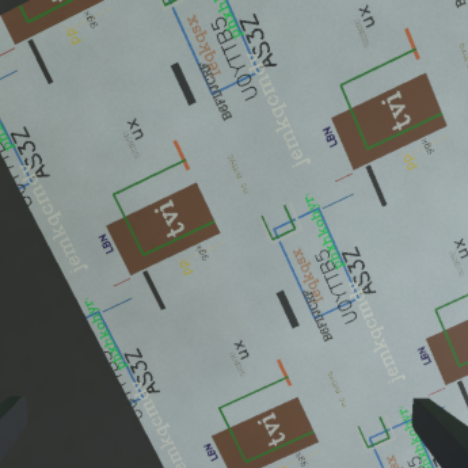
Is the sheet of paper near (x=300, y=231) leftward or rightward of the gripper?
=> Pretty sure it's right.
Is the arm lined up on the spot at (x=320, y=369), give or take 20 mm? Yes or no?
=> no
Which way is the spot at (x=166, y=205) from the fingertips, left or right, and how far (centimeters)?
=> Approximately 1.6 cm to the left.
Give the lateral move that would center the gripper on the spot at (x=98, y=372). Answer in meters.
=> It's 0.039 m to the left.
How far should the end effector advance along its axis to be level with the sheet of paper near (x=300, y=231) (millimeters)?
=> It's 42 mm.
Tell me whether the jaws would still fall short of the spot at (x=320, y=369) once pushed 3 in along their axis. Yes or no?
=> no
